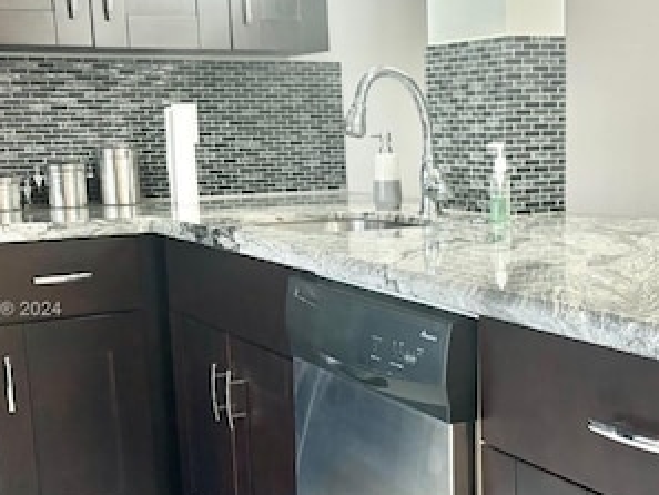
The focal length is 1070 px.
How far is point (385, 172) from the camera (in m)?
2.777
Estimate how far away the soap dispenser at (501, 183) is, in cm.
238.7
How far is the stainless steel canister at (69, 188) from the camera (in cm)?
297.3
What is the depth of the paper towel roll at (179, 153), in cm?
304.5
